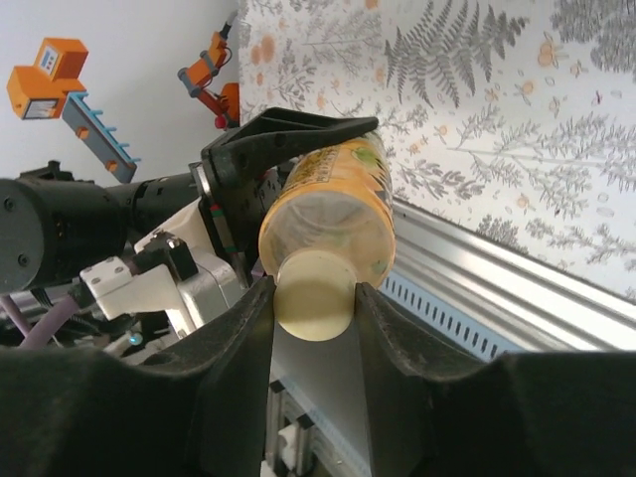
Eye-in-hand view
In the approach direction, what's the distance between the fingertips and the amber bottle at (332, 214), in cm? 3.4 centimeters
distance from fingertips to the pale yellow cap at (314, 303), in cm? 1.2 centimeters
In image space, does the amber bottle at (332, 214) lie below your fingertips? No
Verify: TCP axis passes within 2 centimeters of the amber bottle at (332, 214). Yes
